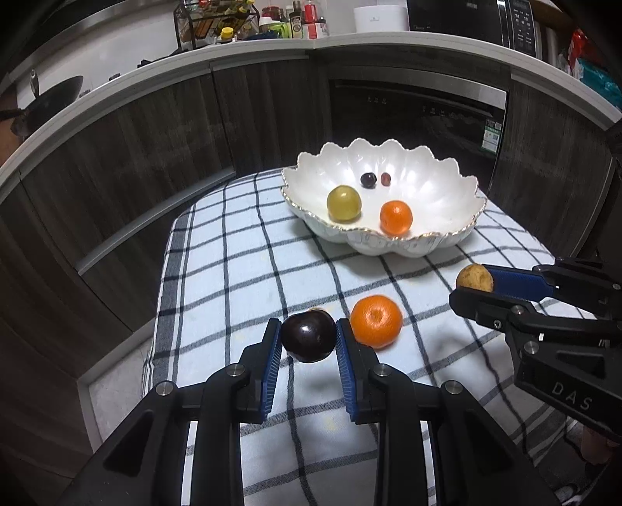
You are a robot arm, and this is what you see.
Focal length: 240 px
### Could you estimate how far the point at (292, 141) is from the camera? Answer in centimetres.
77.5cm

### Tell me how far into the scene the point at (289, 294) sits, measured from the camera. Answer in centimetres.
25.6cm

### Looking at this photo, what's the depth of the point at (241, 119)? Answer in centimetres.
60.3cm

